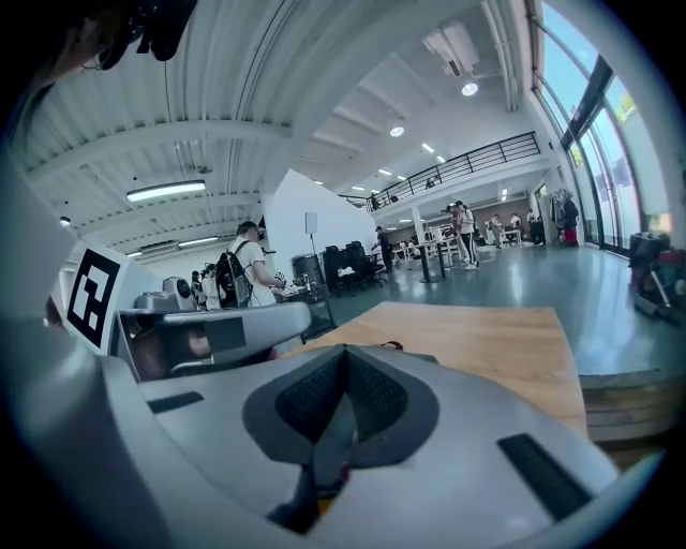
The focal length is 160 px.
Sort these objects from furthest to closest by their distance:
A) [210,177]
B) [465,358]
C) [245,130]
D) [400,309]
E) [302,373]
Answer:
[210,177] → [245,130] → [400,309] → [465,358] → [302,373]

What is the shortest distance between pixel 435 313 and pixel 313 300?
1395mm

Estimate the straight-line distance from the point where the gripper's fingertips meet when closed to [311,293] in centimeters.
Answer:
183.3

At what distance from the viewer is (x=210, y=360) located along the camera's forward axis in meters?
0.074

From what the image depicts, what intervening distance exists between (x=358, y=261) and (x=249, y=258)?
8.777 ft

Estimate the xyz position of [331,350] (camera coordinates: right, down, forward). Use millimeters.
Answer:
(-9, 52, 96)

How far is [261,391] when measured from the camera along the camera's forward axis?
50 millimetres

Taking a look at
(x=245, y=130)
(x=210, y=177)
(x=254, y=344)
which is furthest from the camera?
(x=210, y=177)

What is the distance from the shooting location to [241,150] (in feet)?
5.850

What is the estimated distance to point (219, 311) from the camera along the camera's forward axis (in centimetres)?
8.7

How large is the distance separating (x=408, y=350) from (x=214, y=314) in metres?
0.654

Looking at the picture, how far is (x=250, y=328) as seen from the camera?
0.303ft

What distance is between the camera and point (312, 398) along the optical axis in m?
0.070

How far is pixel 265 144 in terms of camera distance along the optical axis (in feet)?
6.021

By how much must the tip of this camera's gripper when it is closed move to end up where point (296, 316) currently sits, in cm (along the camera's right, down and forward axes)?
(-3.0, -1.7, 0.8)

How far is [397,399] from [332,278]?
3.576 meters

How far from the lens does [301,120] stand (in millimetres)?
1417

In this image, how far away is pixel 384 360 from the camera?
0.258 ft

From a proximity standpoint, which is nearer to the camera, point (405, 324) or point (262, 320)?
point (262, 320)

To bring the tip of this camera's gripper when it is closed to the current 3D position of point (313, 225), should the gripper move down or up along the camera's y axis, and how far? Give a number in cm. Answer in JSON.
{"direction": "up", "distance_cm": 89.7}

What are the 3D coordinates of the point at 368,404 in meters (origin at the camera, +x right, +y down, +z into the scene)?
(0.013, 0.079, 0.077)

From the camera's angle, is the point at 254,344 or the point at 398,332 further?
the point at 398,332

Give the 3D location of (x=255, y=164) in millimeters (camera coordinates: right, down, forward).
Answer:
(-1499, -1737, 2221)

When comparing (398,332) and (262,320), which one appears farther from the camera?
(398,332)

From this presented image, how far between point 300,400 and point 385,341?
69.3 centimetres

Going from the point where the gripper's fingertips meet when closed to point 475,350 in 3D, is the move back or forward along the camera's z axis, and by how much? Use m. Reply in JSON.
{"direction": "forward", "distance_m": 0.328}

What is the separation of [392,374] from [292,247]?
3.524m
